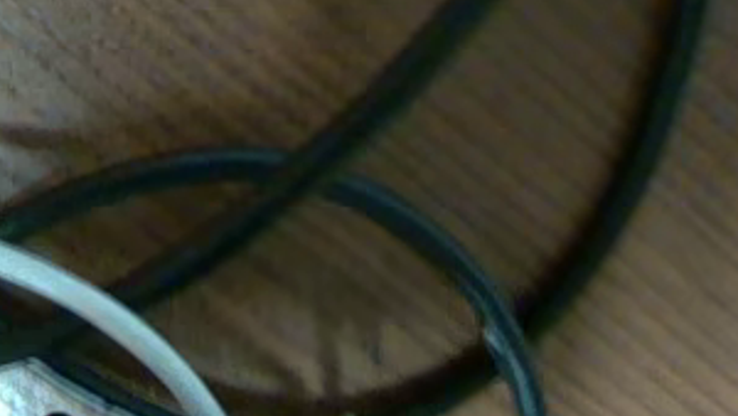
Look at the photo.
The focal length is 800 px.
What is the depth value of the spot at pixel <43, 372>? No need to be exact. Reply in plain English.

That's 105 mm.

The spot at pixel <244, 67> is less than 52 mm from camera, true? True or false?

false

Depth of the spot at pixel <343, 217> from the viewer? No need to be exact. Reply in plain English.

I'd say 114 mm.

